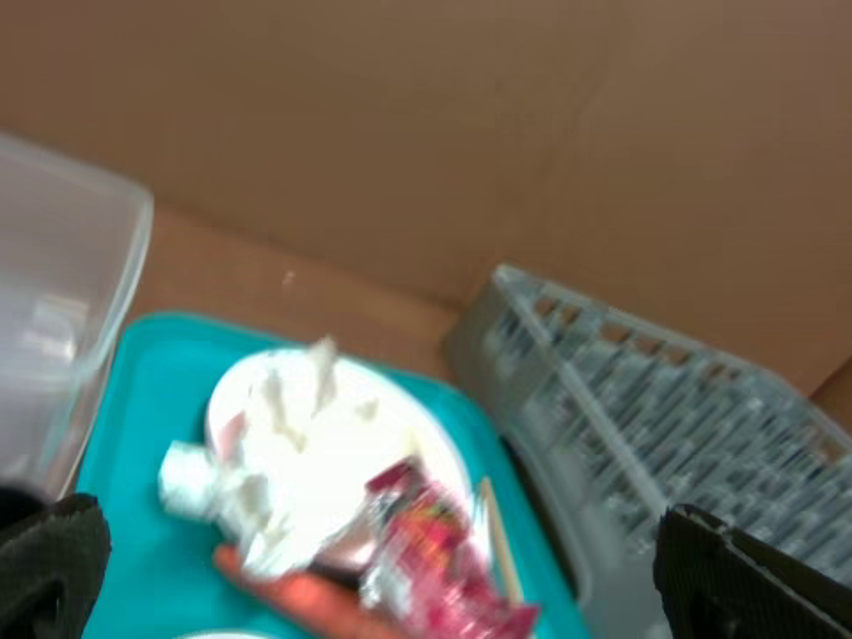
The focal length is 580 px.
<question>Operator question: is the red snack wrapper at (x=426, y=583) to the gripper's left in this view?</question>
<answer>no</answer>
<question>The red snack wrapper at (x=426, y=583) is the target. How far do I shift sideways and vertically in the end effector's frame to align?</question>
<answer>Shift 2.3cm right and 17.1cm down.</answer>
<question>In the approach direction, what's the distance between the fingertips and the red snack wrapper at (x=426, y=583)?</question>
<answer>Around 12.9cm to go.</answer>
